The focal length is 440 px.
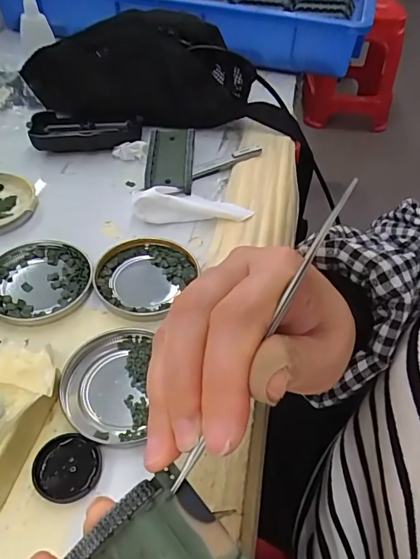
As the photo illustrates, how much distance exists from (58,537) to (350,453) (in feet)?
0.57

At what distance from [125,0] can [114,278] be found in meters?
0.42

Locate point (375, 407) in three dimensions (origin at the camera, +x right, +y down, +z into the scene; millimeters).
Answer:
(92, 71, 243)

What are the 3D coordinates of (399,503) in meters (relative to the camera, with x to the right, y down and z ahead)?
(0.089, 0.105, 0.204)

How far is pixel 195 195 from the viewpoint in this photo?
1.352ft

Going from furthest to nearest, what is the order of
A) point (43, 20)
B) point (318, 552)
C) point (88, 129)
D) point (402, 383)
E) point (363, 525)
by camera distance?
point (43, 20) → point (88, 129) → point (318, 552) → point (363, 525) → point (402, 383)

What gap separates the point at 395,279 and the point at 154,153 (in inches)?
11.23

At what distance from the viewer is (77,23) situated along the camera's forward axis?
2.100 feet

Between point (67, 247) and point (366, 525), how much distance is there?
28.3 cm

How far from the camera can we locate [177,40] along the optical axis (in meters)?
0.44

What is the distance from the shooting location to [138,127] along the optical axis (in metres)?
0.48

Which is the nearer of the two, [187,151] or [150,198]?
[150,198]

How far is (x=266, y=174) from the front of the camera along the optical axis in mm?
433

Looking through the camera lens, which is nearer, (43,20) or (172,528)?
(172,528)

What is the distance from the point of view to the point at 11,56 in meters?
0.60

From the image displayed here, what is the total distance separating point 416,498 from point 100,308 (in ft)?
0.74

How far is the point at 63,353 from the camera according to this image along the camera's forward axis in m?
0.30

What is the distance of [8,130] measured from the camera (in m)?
0.47

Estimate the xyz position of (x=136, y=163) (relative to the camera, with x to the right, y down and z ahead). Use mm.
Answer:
(-75, -118, 450)

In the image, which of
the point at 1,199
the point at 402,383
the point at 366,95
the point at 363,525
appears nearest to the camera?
the point at 402,383

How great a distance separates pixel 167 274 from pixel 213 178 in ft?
0.46

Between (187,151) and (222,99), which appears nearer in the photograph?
(187,151)

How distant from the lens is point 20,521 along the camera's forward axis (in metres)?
0.22
